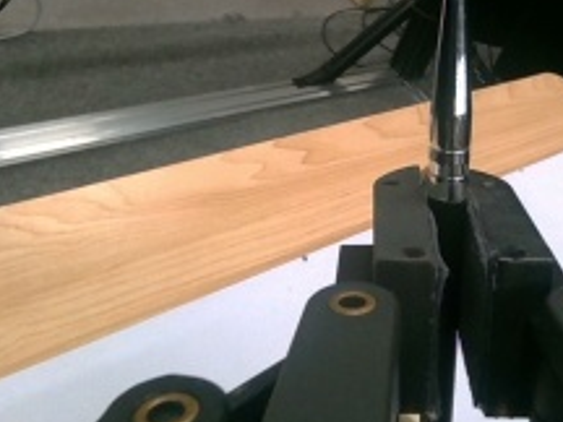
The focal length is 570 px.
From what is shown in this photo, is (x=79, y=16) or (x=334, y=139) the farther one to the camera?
(x=79, y=16)

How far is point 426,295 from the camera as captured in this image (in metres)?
0.078

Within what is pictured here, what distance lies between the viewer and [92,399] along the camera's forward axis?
25.0 cm

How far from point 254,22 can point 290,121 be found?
0.430 meters

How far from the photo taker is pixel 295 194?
0.378 metres

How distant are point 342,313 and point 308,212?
298 millimetres

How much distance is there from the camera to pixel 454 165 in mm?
96

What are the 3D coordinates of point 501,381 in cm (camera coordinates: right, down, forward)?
(3.2, 2.5, 7.9)

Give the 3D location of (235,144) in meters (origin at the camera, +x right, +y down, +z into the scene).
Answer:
(-0.101, -0.157, 1.375)

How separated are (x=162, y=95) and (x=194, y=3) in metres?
0.429

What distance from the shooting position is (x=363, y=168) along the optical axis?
0.409 m

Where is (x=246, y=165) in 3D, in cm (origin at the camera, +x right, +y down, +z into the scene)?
(-2.2, -3.0, 38.7)

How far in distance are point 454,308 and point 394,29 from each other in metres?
1.642

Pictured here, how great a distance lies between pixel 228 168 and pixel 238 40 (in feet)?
4.467

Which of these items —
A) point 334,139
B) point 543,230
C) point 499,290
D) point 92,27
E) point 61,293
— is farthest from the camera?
point 92,27

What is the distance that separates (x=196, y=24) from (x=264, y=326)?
150.7 cm

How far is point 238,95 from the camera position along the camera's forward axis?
148.2 cm

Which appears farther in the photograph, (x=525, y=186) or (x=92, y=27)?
(x=92, y=27)

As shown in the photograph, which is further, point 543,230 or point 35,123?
point 35,123

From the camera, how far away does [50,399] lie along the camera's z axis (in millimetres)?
248

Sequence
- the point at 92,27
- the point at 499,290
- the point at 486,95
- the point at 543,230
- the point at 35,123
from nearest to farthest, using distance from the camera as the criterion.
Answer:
the point at 499,290, the point at 543,230, the point at 486,95, the point at 35,123, the point at 92,27

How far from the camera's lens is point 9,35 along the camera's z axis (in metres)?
1.456

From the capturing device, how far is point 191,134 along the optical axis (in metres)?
1.379
